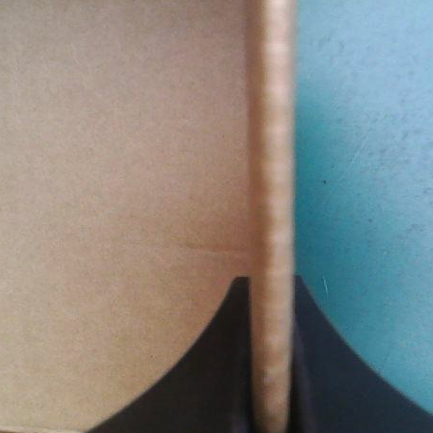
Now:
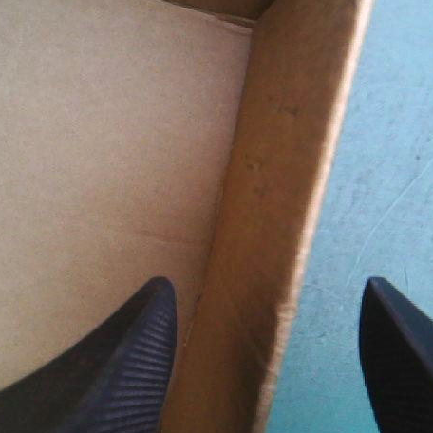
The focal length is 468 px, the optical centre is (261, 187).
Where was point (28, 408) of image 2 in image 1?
on the gripper
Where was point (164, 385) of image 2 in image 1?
on the gripper
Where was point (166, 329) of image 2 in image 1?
on the gripper
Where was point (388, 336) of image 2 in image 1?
on the gripper
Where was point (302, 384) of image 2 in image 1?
hidden
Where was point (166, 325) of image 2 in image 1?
on the gripper
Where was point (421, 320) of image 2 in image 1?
on the gripper
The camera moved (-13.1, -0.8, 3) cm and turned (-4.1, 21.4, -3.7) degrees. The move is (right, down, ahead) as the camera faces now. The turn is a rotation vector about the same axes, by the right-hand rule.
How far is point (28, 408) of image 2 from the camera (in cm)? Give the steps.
In image 1: it moves with the camera, so can't triangulate
Depth by eye ≈ 6.5 cm
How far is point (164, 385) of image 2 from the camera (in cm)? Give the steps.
In image 1: it moves with the camera, so can't triangulate
Depth by eye ≈ 11.1 cm
